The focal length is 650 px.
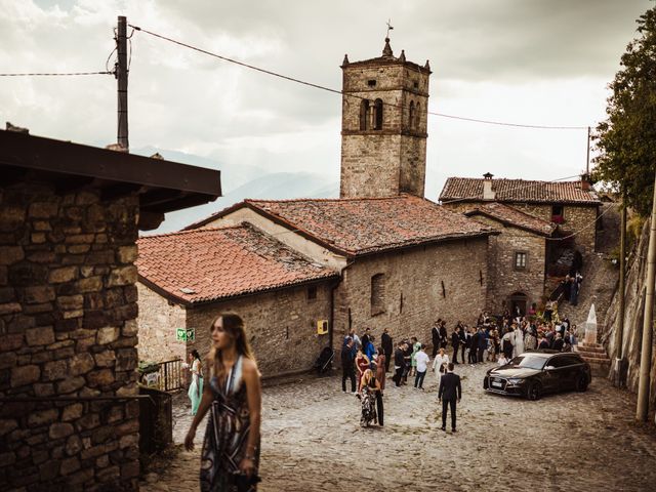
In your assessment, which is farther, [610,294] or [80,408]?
[610,294]

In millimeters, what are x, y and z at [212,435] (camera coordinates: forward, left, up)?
(5332, 947, -1553)

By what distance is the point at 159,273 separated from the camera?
1758cm

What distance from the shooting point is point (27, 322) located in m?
6.66

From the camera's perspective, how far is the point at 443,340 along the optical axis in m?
24.7

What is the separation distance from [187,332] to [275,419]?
3.55 meters

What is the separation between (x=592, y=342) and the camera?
23.7 m

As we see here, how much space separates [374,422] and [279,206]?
11829 millimetres

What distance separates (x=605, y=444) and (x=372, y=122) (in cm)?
2541

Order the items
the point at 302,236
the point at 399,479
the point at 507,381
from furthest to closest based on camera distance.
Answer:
1. the point at 302,236
2. the point at 507,381
3. the point at 399,479

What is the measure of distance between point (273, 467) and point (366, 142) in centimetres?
2781

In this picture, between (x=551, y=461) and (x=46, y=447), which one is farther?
(x=551, y=461)

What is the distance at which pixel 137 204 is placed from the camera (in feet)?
25.6

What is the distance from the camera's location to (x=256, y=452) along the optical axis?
527 centimetres

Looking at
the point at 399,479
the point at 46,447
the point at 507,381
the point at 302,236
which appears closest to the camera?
the point at 46,447

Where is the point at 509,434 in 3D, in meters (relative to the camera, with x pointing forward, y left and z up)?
(14.28, -4.00, -4.14)

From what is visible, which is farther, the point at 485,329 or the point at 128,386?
the point at 485,329

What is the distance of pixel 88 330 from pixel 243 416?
288cm

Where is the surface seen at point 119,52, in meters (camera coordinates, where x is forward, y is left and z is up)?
(12.73, 4.09, 3.79)

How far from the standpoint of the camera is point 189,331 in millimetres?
16422

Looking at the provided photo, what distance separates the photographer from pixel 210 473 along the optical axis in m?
5.32

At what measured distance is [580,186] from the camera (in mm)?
45562

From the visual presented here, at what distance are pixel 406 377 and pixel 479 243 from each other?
14.6 meters
